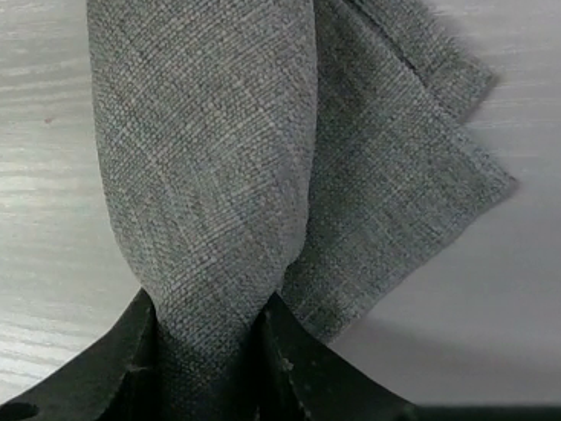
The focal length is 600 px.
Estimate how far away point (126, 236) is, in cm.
12.4
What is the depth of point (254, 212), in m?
0.112
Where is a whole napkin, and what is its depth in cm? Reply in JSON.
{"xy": [283, 97], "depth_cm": 11.1}
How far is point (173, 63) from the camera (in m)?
0.115
